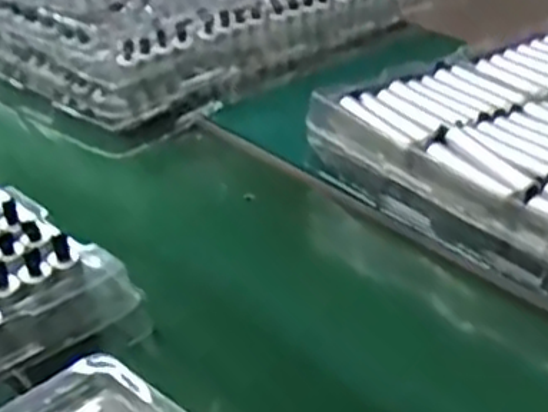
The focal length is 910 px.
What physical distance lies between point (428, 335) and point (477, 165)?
0.444 ft

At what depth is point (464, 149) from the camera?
0.680 metres

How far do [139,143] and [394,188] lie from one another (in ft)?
0.833

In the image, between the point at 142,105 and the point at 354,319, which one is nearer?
the point at 354,319

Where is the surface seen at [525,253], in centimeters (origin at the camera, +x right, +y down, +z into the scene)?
(16.9, 3.2, 59.9)

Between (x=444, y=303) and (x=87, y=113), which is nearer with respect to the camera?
(x=444, y=303)

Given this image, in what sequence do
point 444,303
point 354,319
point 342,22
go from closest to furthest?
1. point 444,303
2. point 354,319
3. point 342,22

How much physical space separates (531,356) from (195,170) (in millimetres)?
347

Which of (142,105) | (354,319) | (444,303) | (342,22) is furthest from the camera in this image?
(342,22)

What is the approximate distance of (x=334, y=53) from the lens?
963mm

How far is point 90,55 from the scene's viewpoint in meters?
0.853

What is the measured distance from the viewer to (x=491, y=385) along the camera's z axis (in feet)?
2.126

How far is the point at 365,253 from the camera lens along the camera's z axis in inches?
29.18

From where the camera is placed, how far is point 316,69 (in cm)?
94.9

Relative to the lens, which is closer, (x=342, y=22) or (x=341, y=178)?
(x=341, y=178)

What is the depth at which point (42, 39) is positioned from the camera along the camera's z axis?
0.868m

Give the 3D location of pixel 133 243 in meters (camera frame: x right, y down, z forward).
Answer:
(-0.115, 0.032, 0.761)

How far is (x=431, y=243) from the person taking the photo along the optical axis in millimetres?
672

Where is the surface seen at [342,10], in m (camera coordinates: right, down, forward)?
(0.072, -0.201, 0.952)

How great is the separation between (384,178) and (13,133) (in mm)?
391

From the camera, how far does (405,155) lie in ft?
2.216

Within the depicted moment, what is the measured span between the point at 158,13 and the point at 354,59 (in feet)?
0.758

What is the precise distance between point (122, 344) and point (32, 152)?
1.206ft
